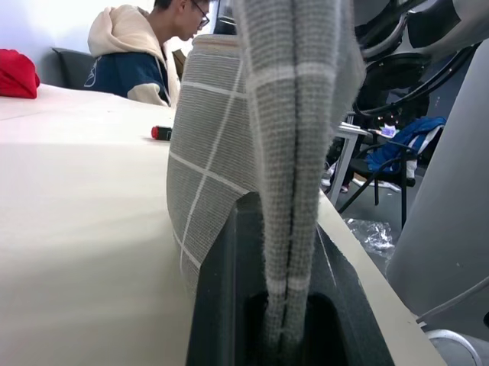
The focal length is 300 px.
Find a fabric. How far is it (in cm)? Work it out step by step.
Pixel: (19, 79)
Opposite edges: (19, 53), (19, 97)
Size in pixels = 97 - 53 = 44 px
Physical size ≈ 7.2 cm
Distance from the camera = focal length · physical size / size in pixels = 300 · 7.2 / 44 = 49.1 cm
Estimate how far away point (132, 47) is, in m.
0.875
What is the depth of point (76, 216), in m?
0.196
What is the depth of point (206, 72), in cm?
13.2
